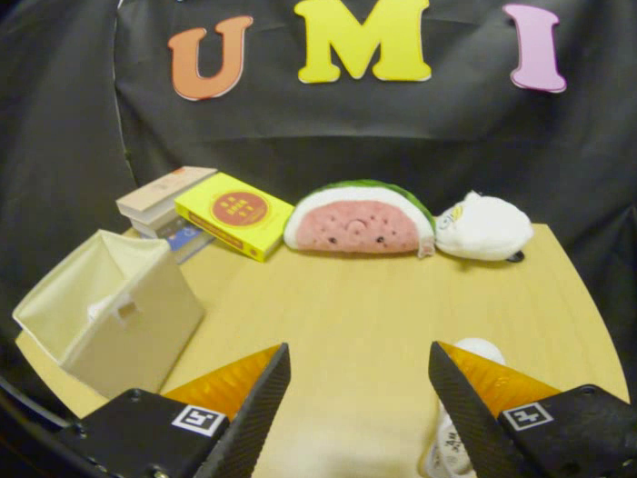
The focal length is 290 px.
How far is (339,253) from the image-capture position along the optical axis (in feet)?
1.946

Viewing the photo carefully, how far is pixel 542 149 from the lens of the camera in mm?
565

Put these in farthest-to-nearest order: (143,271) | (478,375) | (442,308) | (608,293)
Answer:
(608,293), (442,308), (143,271), (478,375)

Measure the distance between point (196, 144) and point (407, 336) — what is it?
84.3 centimetres

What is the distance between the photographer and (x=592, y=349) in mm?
259

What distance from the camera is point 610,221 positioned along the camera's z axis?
583mm

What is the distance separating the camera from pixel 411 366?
339mm

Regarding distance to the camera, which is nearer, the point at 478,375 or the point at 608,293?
the point at 478,375

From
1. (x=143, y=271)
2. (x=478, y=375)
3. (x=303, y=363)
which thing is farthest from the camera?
(x=303, y=363)

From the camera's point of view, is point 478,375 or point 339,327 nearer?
point 478,375

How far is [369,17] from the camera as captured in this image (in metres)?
0.502

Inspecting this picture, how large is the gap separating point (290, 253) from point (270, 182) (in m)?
0.320

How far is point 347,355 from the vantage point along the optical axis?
0.373 m

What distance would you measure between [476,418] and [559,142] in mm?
821

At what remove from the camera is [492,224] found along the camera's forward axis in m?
0.443

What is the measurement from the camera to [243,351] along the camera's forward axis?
396 mm

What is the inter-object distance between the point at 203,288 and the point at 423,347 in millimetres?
410

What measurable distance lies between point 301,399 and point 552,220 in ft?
2.772

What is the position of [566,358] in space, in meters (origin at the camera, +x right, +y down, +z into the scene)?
(0.342, 0.213, 0.270)

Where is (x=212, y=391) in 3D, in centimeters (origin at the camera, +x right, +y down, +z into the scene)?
(-4.7, 7.2, 10.0)

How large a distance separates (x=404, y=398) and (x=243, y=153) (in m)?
0.785

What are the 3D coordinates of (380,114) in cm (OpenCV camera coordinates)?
(14.4, -34.9, 64.8)

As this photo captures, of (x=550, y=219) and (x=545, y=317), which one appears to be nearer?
(x=545, y=317)
